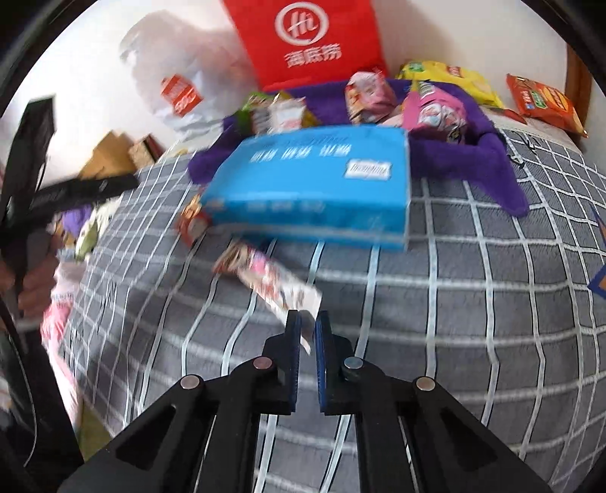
Q: How far away does the point at (x=419, y=322) sit from the point where this was shot? [cm] Number only.
A: 13.0
Q: How far are the point at (x=298, y=236) and the point at (x=487, y=302) from each other? [cm] Number only.
A: 14.6
Q: What distance is the point at (x=487, y=302) from the camera at? [cm] Number only.
A: 12.0
